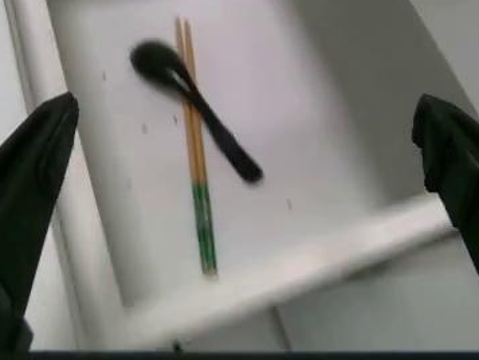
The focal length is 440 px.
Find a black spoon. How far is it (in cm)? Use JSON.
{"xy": [158, 65], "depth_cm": 38.7}
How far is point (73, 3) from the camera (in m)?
0.416
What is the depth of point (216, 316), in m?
0.187
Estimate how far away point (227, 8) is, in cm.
43.1
